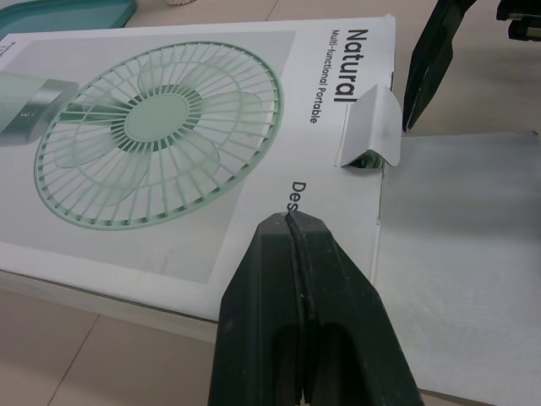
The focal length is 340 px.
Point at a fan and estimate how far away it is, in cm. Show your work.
Location: (172, 127)
Opposite edges: (39, 192), (278, 80)
Apparent span = sqrt((278 - 39)^2 + (192 - 80)^2) = 264 px
Actual span ≈ 11.0 cm
Depth = focal length * actual span / apparent span = 340 * 11.0 / 264 = 14.2 cm
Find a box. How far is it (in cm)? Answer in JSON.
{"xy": [155, 141], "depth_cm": 13.9}
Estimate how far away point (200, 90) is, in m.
0.151
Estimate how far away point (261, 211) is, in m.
0.113
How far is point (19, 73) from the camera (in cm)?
18.7
